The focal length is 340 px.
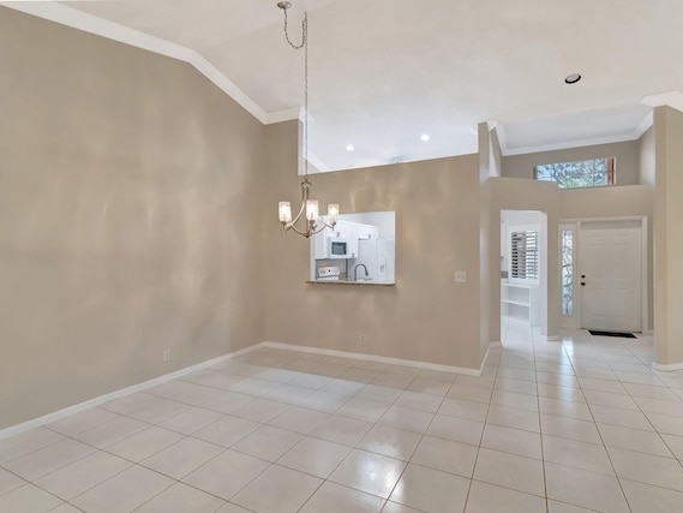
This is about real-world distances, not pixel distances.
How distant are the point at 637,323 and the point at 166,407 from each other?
785cm

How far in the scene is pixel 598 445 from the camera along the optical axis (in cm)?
260

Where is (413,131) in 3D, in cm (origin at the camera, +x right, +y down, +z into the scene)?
(119, -205, 554)

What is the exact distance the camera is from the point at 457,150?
6.30 metres

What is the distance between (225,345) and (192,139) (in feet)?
9.18

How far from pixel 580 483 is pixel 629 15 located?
4008mm

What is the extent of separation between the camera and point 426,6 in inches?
128

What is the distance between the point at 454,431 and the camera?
2.85 m

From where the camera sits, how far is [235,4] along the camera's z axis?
3477mm

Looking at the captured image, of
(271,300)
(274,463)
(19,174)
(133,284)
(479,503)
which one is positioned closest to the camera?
(479,503)

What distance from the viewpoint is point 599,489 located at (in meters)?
2.10

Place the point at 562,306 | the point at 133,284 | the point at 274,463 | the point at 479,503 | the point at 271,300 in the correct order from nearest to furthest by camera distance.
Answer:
the point at 479,503, the point at 274,463, the point at 133,284, the point at 271,300, the point at 562,306

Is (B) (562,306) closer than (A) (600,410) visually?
No

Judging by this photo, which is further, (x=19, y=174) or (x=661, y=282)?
(x=661, y=282)

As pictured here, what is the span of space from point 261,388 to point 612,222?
701 cm

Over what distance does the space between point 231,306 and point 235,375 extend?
1.05 metres

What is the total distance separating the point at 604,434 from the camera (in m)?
2.75

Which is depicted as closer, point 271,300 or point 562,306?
point 271,300

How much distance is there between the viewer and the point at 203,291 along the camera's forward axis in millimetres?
4577

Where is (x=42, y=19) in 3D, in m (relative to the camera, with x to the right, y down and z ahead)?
(-2.63, -2.09, 3.12)

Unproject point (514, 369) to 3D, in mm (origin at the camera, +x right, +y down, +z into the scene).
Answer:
(2288, 1490, 4404)

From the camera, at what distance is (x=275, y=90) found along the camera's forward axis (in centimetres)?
489

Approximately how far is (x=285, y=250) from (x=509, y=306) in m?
5.54
